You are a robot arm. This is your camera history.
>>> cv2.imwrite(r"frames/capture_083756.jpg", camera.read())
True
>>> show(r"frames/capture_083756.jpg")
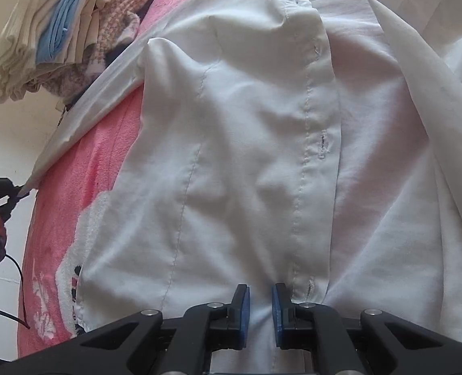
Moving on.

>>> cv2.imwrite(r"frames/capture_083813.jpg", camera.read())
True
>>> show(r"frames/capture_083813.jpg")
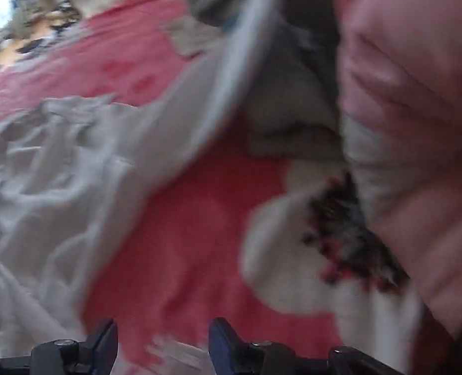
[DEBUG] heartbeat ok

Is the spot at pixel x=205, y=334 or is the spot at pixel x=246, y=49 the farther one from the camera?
the spot at pixel x=246, y=49
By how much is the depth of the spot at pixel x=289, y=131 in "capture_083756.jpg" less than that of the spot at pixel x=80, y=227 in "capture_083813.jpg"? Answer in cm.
14.1 centimetres
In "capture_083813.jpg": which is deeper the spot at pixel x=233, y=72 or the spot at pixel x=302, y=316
the spot at pixel x=233, y=72
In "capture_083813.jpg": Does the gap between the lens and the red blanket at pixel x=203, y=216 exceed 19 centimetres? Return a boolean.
true
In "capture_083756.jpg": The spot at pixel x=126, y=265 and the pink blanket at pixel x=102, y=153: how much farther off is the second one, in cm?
~10.9 centimetres
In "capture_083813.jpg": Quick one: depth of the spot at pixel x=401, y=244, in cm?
~22.3 centimetres
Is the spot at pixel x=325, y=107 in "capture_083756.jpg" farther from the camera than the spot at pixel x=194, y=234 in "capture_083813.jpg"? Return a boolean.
false
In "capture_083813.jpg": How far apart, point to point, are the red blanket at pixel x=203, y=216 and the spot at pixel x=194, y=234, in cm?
~2.0 centimetres
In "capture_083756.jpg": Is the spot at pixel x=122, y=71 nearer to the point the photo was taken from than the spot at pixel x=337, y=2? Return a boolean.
false
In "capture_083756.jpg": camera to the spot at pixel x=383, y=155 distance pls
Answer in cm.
~13.8 centimetres
